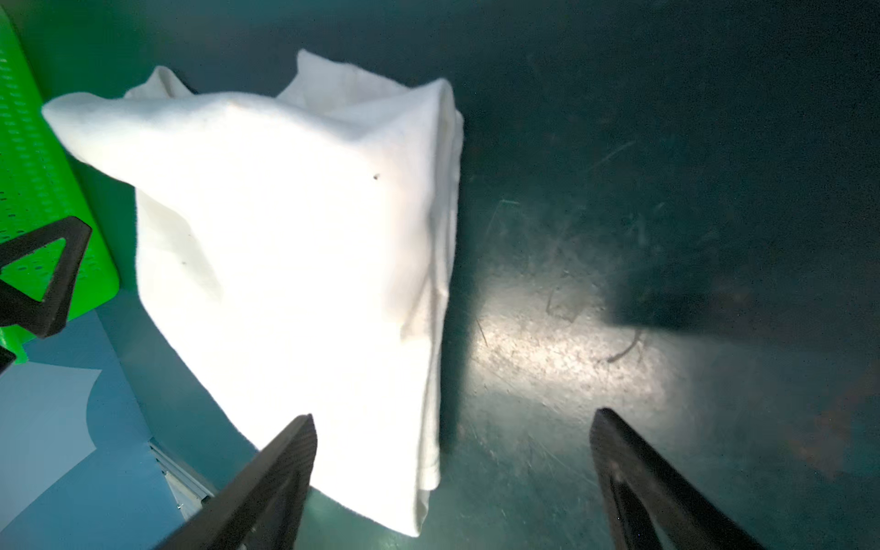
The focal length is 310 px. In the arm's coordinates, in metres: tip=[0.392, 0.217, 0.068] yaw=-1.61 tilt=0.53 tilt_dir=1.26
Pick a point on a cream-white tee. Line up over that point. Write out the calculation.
Cream-white tee: pixel (285, 248)
Where the gripper would land: (495, 345)
Error right in the image ≈ -0.088 m
Error up in the image ≈ 0.039 m
Image right, in the arm's axes = (cos(yaw), sin(yaw)) = (cos(-1.61), sin(-1.61)) = (-0.039, -0.999)
Image up, in the arm's axes = (-sin(yaw), cos(yaw)) = (0.999, -0.039)
Move = error right × image right + error up × image up = -0.088 × (-0.039, -0.999) + 0.039 × (0.999, -0.039) = (0.042, 0.086) m
Target = tip + move = (0.392, 0.217) + (0.042, 0.086) = (0.434, 0.303) m
Distance to move = √(0.042² + 0.086²) = 0.096 m
Lined up to begin with (within 0.02 m)? 0.096 ≥ 0.02, so no
